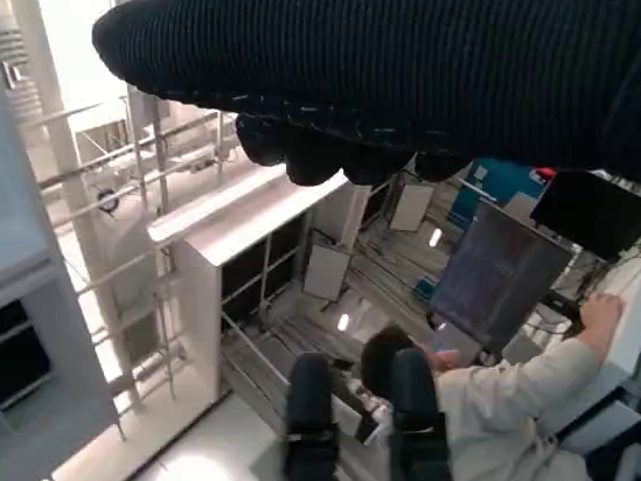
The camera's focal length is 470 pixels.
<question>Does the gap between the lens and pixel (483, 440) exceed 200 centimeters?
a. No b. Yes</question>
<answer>a. No</answer>
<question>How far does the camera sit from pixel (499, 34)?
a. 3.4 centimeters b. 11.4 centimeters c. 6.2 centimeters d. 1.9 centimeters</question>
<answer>c. 6.2 centimeters</answer>
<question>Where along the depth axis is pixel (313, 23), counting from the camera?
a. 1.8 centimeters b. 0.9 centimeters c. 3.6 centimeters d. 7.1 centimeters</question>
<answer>d. 7.1 centimeters</answer>
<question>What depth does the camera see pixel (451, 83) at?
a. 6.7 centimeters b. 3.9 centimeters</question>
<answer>a. 6.7 centimeters</answer>
